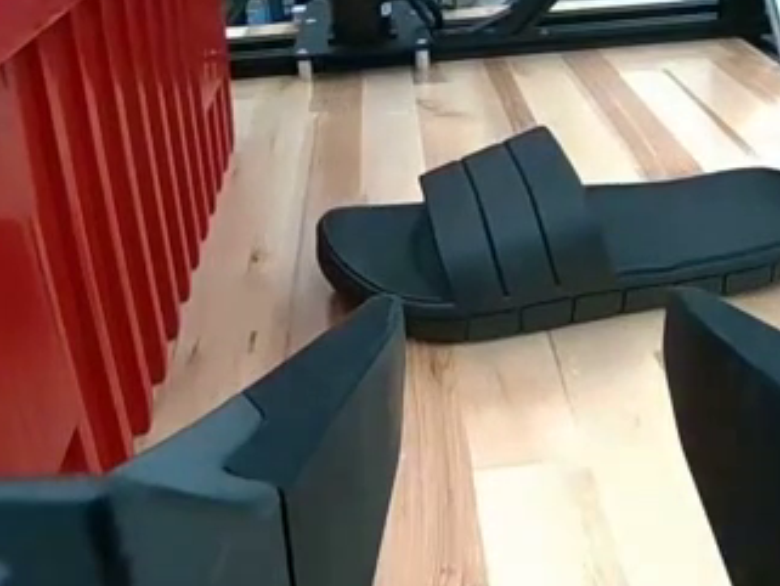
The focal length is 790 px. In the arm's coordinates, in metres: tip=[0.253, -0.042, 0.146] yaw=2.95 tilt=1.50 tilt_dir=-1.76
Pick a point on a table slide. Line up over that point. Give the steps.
Table slide: pixel (574, 234)
Going straight down, the gripper lands: below the picture
Offset right in the picture ≈ 0.032 m
Offset up in the picture ≈ 0.233 m
Picture right, in the arm's axes = (cos(yaw), sin(yaw)) = (cos(2.95), sin(2.95)) = (-0.982, 0.190)
Picture up, in the arm's axes = (-sin(yaw), cos(yaw)) = (-0.190, -0.982)
Move = offset right · picture right + offset up · picture up = 0.032 · (-0.982, 0.190) + 0.233 · (-0.190, -0.982) = (-0.076, -0.223) m
Goal = tip + move = (0.253, -0.042) + (-0.076, -0.223) = (0.177, -0.265) m
Distance to move = √((-0.076)² + (-0.223)²) = 0.236 m
Lined up to begin with (within 0.02 m)? 0.236 ≥ 0.02, so no
